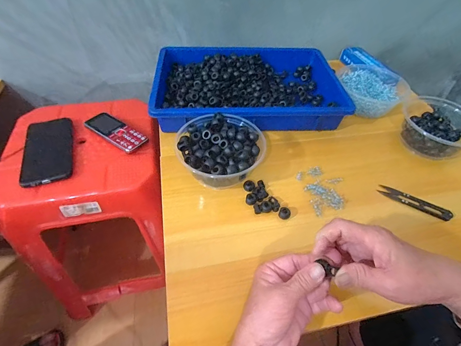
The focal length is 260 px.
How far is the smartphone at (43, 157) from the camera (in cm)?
48.2
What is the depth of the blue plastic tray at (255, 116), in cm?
54.4
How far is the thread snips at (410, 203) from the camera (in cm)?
40.7
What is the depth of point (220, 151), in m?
0.384
